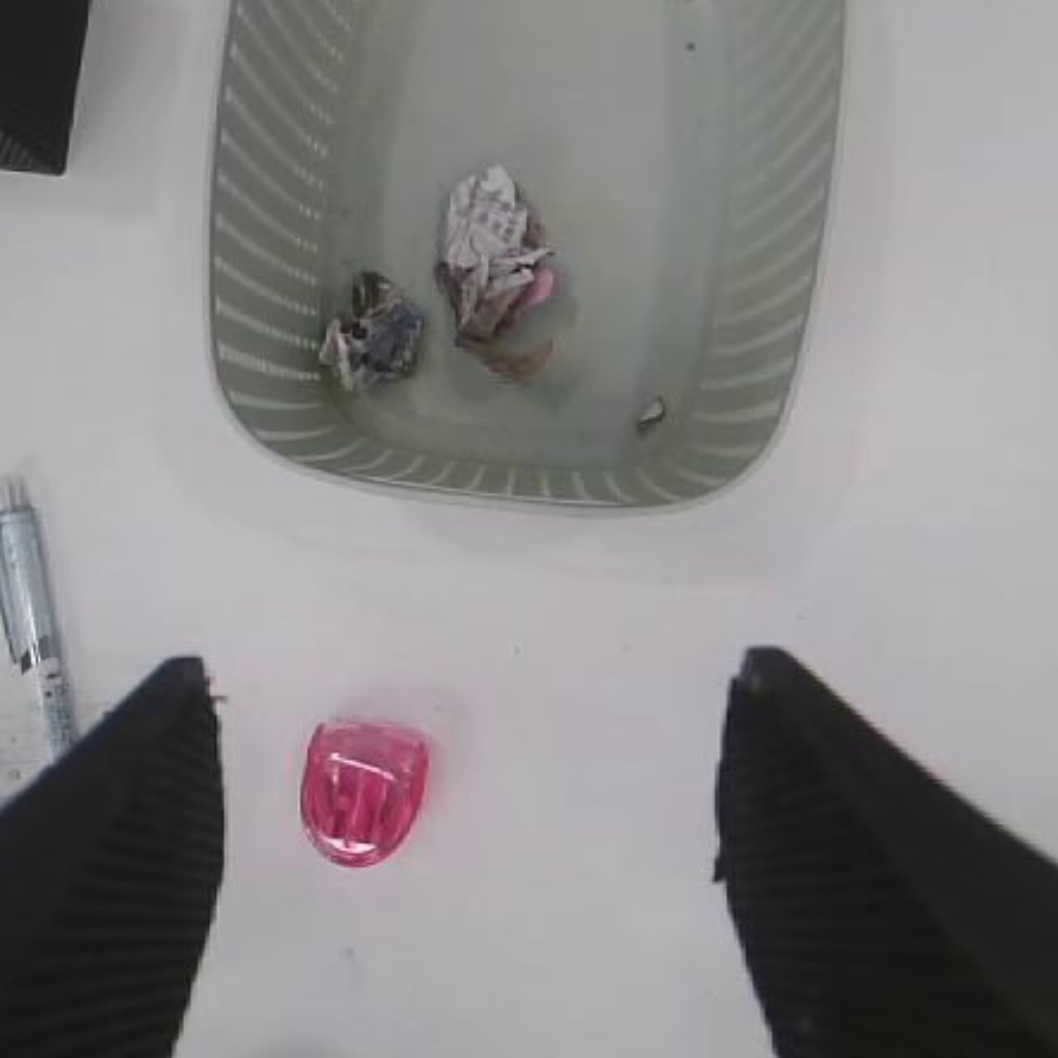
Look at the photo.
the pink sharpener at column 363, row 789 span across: 1.5 inches
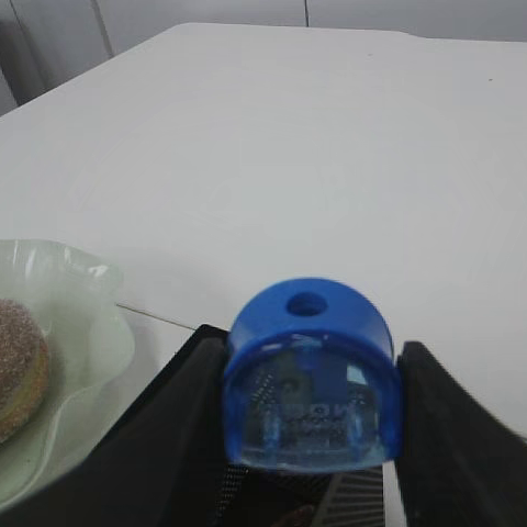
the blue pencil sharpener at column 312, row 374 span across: 1.3 inches
